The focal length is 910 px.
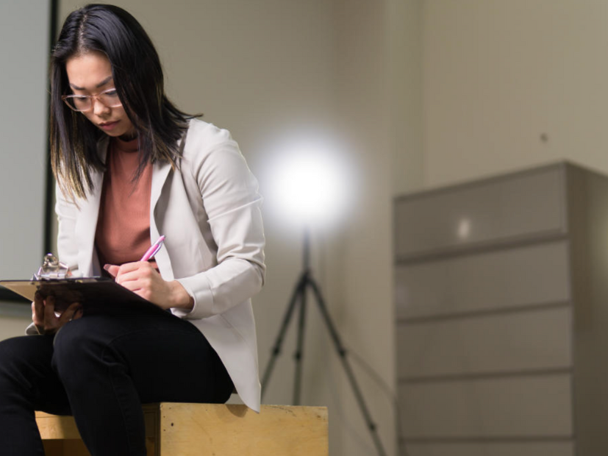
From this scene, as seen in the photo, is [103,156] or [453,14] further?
[453,14]

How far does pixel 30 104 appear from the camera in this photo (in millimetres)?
3546

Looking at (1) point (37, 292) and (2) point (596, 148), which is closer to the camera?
(1) point (37, 292)

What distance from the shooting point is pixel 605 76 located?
13.7ft

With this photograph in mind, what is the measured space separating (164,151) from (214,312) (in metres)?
0.30

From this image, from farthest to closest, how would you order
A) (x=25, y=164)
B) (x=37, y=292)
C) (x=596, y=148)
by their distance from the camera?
1. (x=596, y=148)
2. (x=25, y=164)
3. (x=37, y=292)

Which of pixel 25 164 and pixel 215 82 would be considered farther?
pixel 215 82

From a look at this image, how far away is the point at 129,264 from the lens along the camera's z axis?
141cm

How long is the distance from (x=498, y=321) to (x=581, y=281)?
39cm

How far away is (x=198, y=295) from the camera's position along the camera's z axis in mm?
1395

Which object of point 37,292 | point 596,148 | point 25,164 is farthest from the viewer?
point 596,148

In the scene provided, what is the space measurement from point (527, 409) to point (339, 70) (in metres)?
2.18

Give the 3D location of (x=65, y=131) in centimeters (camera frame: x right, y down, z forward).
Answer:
(-43, -17, 161)

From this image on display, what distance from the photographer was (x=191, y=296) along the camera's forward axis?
4.57 ft

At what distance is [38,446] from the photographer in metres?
1.31

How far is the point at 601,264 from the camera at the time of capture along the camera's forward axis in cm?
388

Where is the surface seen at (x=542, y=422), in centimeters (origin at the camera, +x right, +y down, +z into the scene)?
(96, 78, 367)

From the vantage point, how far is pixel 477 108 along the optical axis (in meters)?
4.63

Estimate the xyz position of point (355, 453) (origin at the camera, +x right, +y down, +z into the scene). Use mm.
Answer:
(258, 1131, 4561)

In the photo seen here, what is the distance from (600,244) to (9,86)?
8.25 ft

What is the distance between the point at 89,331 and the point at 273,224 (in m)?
3.35

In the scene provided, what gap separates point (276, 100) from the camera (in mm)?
4705

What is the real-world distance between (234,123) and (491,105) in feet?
4.23
